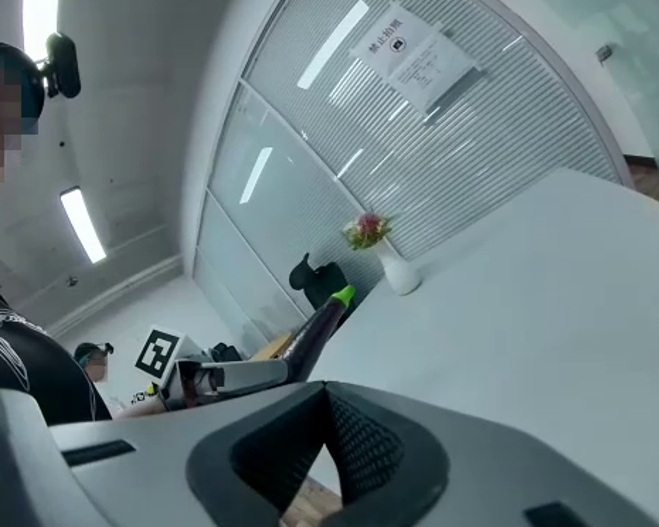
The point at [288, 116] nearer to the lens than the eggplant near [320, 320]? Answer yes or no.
No
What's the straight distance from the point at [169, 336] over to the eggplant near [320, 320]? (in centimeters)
Somewhere around 18.4 centimeters.
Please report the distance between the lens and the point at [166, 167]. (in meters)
About 2.393 meters from the camera.
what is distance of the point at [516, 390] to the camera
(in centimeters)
Maybe 17.3 centimeters.
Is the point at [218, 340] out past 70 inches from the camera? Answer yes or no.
Yes
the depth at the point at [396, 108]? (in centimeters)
Estimated at 85.6 centimeters.
